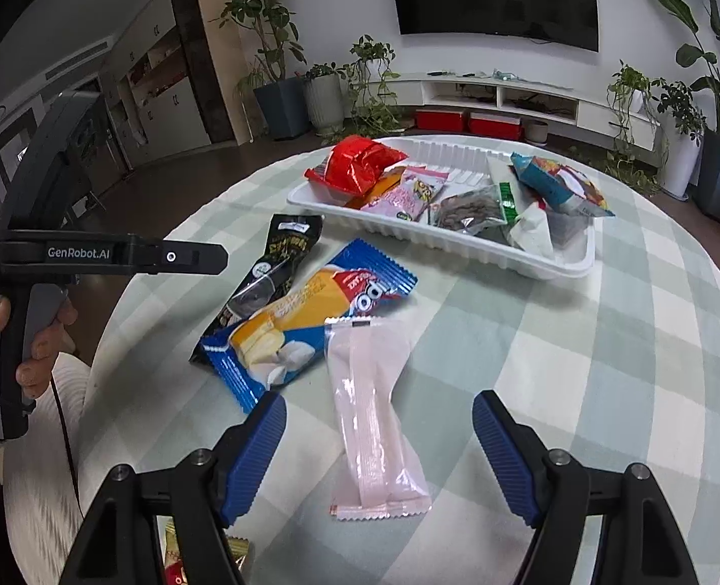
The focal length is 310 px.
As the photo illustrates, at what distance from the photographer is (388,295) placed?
0.185 metres

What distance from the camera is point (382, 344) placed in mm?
155

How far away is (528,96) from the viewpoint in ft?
5.142

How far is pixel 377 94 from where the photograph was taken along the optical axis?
1796 mm

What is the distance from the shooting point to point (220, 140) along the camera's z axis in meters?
2.771

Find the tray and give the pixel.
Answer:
[478, 254]

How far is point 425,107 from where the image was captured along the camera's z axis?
1.949 meters

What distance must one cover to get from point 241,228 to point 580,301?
13.02 inches

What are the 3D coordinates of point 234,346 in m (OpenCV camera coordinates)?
(-0.073, 0.030, 0.165)

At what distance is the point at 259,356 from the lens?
0.159 metres

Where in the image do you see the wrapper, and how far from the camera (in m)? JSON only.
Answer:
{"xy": [305, 317], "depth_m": 0.168}

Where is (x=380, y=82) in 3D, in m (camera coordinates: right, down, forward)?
(0.113, -1.429, 1.745)

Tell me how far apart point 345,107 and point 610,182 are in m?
2.213

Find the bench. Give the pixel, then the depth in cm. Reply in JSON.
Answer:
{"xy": [605, 367], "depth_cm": 13.6}

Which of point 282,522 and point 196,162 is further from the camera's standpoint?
point 196,162

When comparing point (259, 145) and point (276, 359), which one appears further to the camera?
point (259, 145)

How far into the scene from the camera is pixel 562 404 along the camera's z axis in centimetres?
12.9

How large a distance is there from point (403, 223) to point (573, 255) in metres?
0.129

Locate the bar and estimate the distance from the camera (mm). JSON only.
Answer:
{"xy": [371, 419], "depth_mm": 127}

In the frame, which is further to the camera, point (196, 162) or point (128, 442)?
point (196, 162)

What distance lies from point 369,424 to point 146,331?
0.227m
